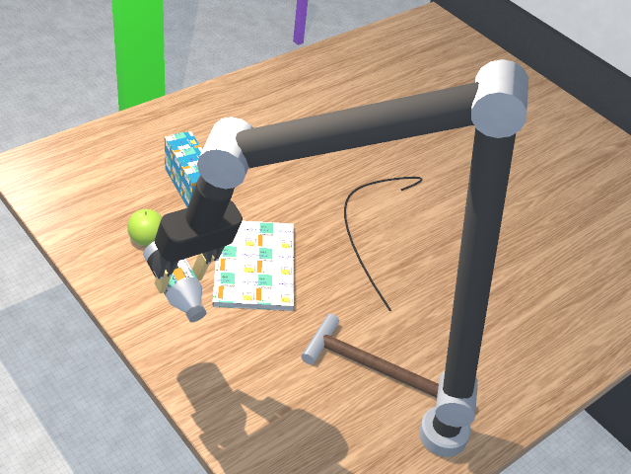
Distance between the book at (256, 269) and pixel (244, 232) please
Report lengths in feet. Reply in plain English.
The real-world distance between the book at (256, 269) and pixel (244, 232) is approximately 0.3 ft.
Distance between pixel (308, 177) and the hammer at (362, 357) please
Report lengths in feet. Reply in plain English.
The real-world distance between pixel (308, 177) and the hammer at (362, 357) is approximately 1.7 ft.
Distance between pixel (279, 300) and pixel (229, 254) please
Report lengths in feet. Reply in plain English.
The real-world distance between pixel (279, 300) and pixel (229, 254) is approximately 0.5 ft.
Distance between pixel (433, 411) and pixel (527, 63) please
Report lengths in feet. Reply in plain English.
The real-world distance between pixel (433, 411) and pixel (527, 63) is approximately 4.0 ft.
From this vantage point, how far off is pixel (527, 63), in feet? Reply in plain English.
The camera is separated from pixel (527, 63) by 8.0 ft.
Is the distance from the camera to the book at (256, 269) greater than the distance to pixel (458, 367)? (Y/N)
Y.
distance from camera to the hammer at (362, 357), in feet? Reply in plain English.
In camera coordinates, the hammer at (362, 357) has a depth of 5.4 ft.
